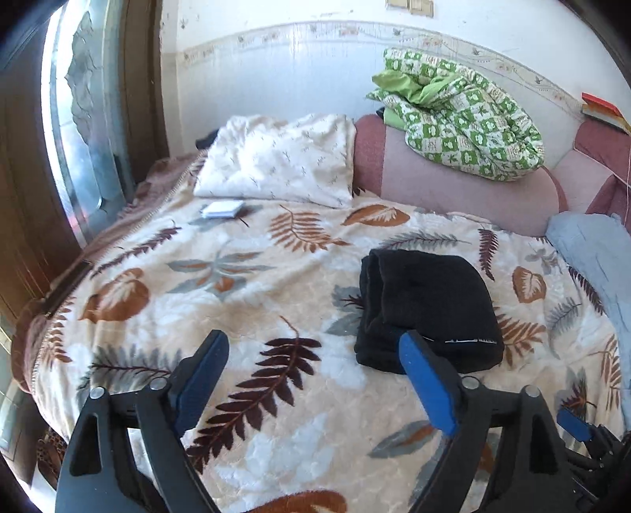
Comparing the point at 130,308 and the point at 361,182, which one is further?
the point at 361,182

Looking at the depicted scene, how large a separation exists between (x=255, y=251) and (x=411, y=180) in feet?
1.440

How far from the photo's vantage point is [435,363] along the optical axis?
0.081 meters

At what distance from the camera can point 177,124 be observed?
889 millimetres

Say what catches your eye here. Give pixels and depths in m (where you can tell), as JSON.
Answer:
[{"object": "pink headboard", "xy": [454, 181], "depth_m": 0.536}, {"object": "patterned glass window", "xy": [79, 129]}, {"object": "white pillow", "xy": [276, 161], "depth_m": 0.520}, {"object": "white wall", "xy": [284, 70], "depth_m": 0.694}, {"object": "leaf-print blanket", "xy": [245, 284], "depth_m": 0.318}, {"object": "green-and-white quilt", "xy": [462, 114], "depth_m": 0.428}]

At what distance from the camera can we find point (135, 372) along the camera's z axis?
200mm

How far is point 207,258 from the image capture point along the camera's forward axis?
37.0cm

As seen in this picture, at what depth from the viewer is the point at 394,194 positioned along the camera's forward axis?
0.599 m

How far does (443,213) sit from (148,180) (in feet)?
2.772

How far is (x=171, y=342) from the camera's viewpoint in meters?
0.235

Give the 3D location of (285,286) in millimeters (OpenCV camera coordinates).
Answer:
(-40, 29, 329)

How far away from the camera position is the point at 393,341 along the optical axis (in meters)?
0.229

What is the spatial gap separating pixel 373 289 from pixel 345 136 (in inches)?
19.35

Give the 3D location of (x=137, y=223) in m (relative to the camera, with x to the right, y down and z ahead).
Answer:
(-0.421, -0.098, 0.458)

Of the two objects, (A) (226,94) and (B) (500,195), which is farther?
(A) (226,94)

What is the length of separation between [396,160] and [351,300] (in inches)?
16.92

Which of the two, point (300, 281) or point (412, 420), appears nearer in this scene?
point (412, 420)

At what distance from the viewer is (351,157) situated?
593mm
